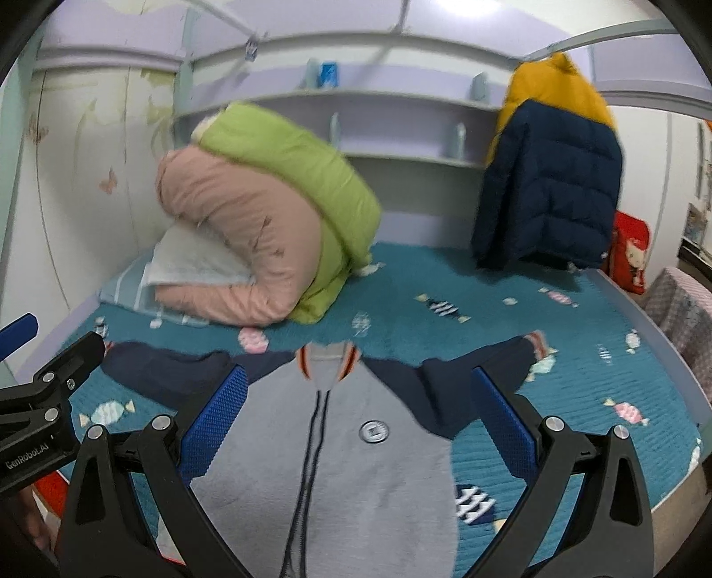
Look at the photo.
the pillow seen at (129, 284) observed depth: 677 mm
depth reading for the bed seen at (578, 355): 550 mm
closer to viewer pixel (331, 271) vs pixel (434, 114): pixel (331, 271)
